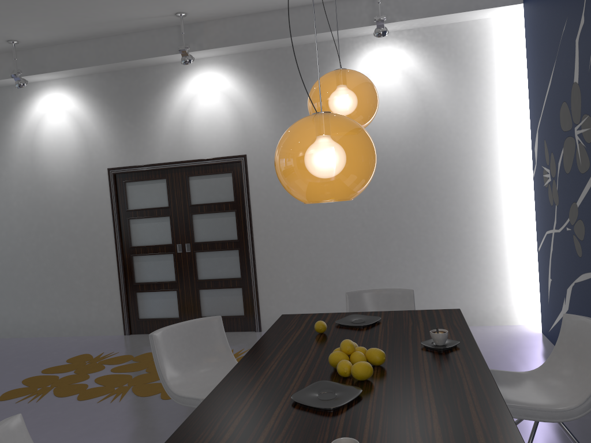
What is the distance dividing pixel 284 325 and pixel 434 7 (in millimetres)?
3668

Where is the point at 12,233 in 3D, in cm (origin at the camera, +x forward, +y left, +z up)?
(654, 362, -15)

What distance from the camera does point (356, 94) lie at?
2.41 metres

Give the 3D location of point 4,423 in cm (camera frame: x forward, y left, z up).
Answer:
(190, 108, -75)

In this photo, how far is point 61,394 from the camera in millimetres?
4432

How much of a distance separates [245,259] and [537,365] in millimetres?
3202

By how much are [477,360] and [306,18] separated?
4.17 m

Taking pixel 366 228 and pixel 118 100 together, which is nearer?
pixel 366 228

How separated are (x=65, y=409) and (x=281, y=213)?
2886 millimetres

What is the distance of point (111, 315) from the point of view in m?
6.34

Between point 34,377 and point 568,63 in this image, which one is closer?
point 568,63

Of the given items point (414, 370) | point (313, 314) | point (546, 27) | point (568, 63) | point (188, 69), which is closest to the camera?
point (414, 370)

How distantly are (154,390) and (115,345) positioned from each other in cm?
180

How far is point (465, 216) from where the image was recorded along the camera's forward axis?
5416mm

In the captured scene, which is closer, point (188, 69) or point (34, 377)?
point (34, 377)

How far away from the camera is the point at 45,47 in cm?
593

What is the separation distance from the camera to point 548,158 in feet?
14.6

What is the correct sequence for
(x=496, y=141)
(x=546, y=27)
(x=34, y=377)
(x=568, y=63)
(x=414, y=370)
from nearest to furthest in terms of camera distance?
(x=414, y=370)
(x=568, y=63)
(x=546, y=27)
(x=34, y=377)
(x=496, y=141)

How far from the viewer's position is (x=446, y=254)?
18.0 ft

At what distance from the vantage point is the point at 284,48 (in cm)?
568

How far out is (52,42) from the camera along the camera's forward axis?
582 cm

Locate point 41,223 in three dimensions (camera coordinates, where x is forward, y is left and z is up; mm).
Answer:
(6447, 3203, -25)

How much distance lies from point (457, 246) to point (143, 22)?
409cm
